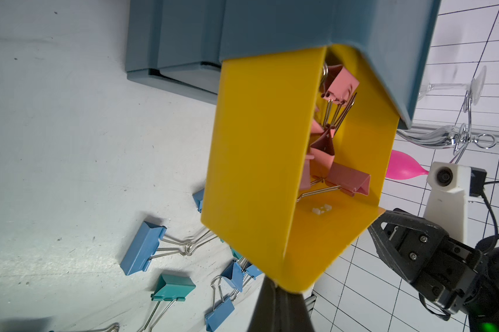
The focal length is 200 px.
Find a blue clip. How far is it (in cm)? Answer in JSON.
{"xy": [150, 233], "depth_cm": 22.7}
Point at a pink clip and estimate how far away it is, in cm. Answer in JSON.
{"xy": [343, 176], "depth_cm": 20.0}
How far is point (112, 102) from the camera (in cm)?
18.9
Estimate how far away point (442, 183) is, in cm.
19.9
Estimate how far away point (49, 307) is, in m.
0.184
